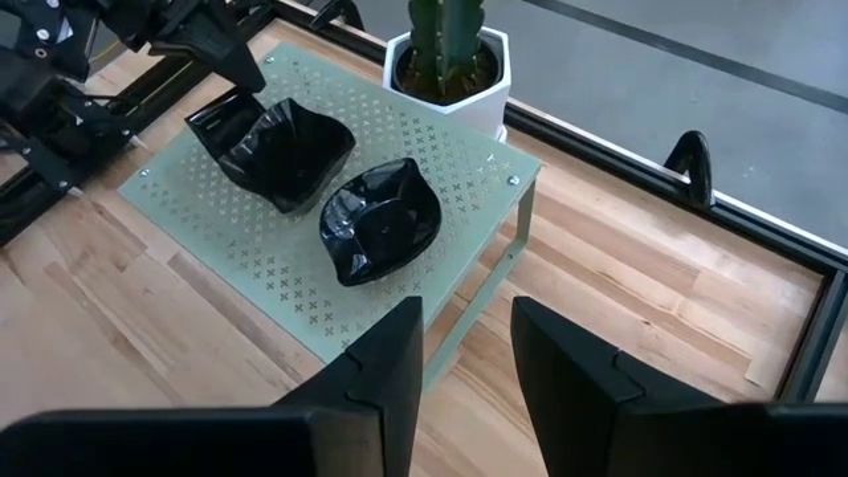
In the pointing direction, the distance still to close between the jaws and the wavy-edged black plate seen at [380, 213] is 21.4 cm.
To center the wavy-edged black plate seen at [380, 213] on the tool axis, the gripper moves 4.9 cm left and 4.1 cm down.
